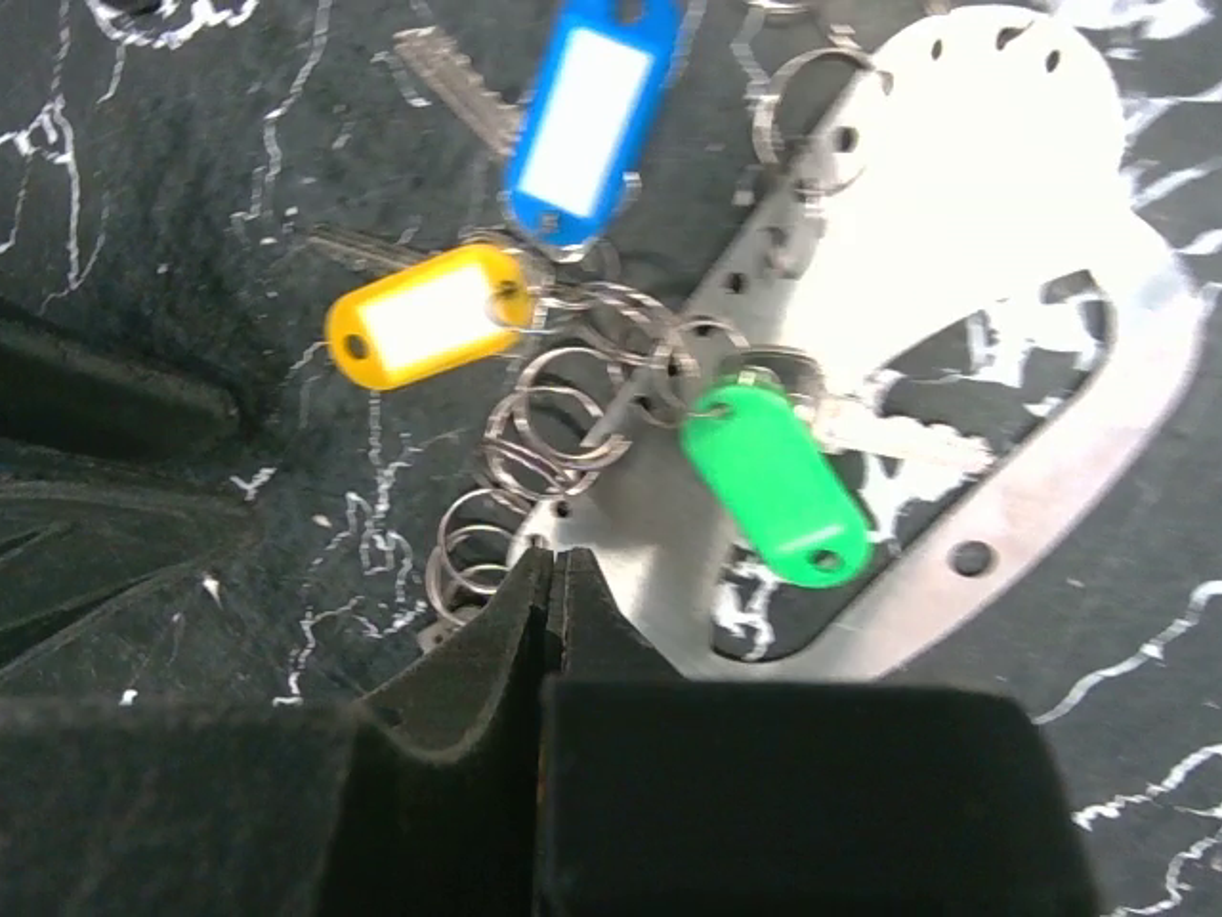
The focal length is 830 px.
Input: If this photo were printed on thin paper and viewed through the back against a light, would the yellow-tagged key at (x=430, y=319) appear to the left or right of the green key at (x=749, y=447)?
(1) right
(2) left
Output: (1) right
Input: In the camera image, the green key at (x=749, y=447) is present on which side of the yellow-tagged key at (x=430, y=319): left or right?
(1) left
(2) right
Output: (2) right
